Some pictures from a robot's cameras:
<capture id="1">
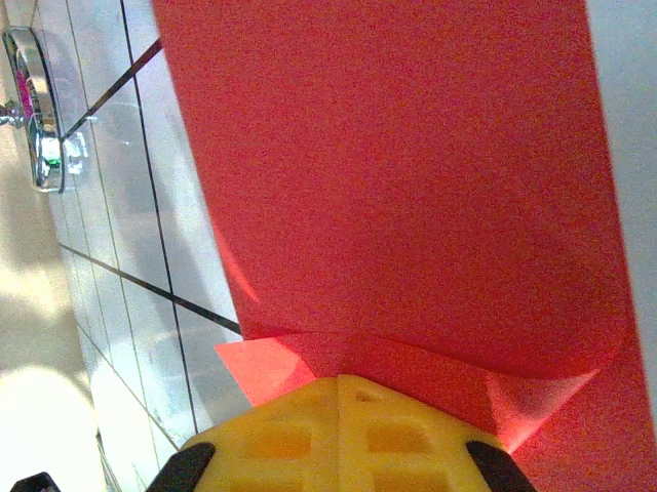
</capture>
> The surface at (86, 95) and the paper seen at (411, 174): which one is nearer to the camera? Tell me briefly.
Looks like the paper seen at (411, 174).
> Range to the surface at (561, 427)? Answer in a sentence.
The depth is 5.9cm.
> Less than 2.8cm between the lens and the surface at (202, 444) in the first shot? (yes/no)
No.
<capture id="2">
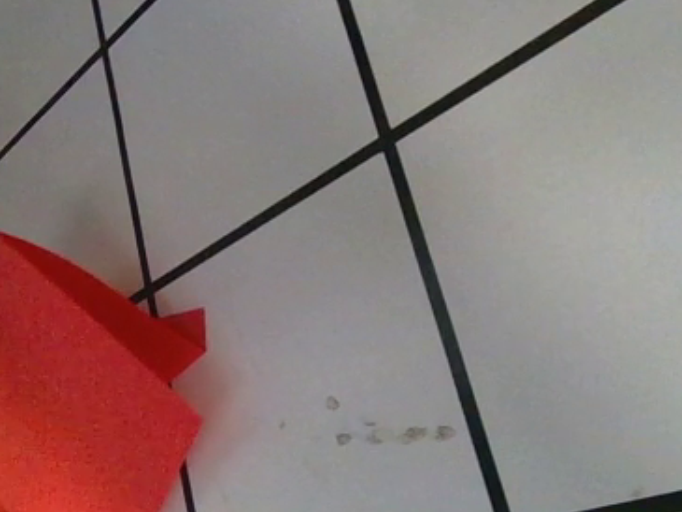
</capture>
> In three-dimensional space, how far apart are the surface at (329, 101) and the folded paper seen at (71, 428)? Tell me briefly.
~13.1cm
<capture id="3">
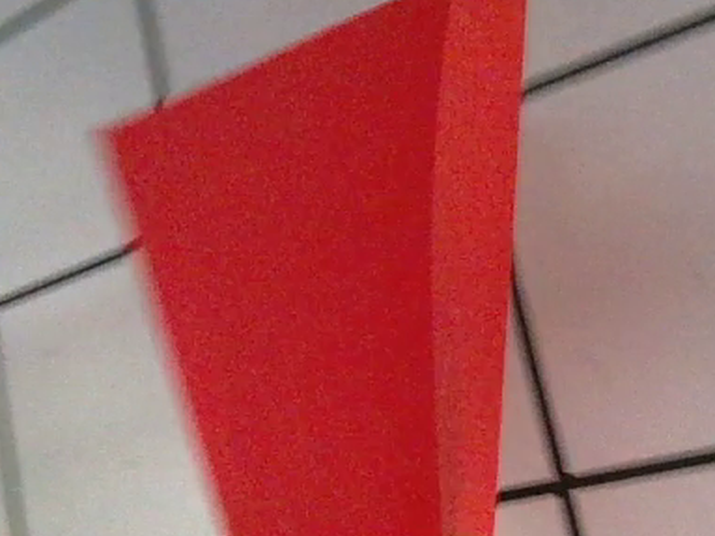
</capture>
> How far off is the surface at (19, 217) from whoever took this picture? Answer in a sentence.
It's about 28.3cm away.
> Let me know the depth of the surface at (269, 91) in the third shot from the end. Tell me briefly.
9.8cm from the camera.
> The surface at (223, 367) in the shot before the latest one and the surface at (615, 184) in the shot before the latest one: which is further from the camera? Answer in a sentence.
The surface at (223, 367) in the shot before the latest one lies farther out.
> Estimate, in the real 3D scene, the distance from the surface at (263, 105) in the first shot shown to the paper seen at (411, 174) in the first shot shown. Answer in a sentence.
I get 4.9cm.
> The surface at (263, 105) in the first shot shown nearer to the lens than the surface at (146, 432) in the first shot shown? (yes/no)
Yes.
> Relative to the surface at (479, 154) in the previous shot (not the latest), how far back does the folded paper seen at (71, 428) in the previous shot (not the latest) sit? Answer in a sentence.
That's about 5.0cm.
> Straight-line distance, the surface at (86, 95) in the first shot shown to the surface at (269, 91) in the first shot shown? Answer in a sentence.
I get 20.2cm.
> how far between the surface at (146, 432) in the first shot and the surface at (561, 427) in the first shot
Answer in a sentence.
It comes to 31.4cm.
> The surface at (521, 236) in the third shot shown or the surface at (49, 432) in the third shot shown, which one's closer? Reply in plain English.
Going with the surface at (521, 236) in the third shot shown.
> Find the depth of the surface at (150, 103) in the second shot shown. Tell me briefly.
Roughly 25.8cm.
